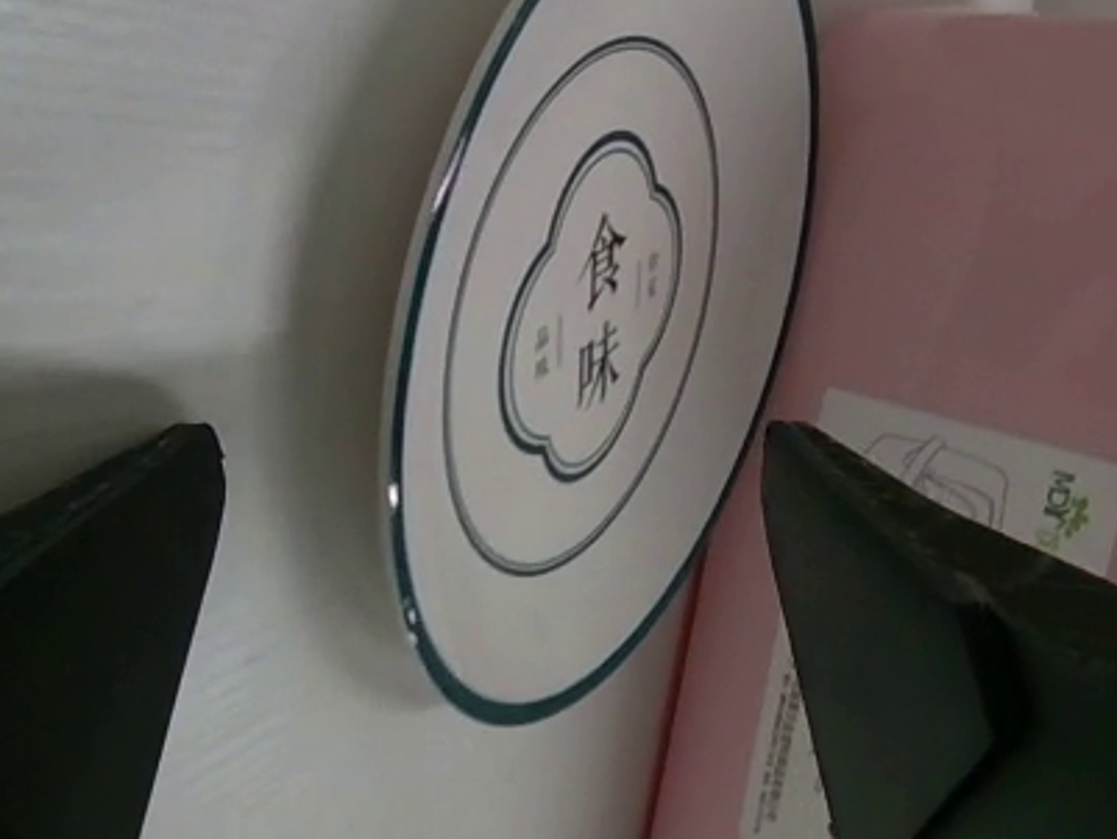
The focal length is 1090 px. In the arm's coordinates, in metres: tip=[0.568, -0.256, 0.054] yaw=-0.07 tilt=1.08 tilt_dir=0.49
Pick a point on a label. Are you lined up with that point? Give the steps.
Label: pixel (1051, 497)
Going straight down, the gripper lands at: (382, 412)
Error right in the image ≈ 0.162 m
Error up in the image ≈ -0.076 m
Image right, in the arm's axes = (cos(yaw), sin(yaw)) = (cos(-0.07), sin(-0.07)) = (0.998, -0.070)
Image up, in the arm's axes = (-sin(yaw), cos(yaw)) = (0.070, 0.998)
Move = error right × image right + error up × image up = 0.162 × (0.998, -0.070) + (-0.076) × (0.070, 0.998) = (0.156, -0.087) m
Target = tip + move = (0.568, -0.256) + (0.156, -0.087) = (0.724, -0.343) m
Length of the move = √(0.156² + (-0.087)²) = 0.179 m
Lined up (within 0.02 m)? 0.179 ≥ 0.02, so no
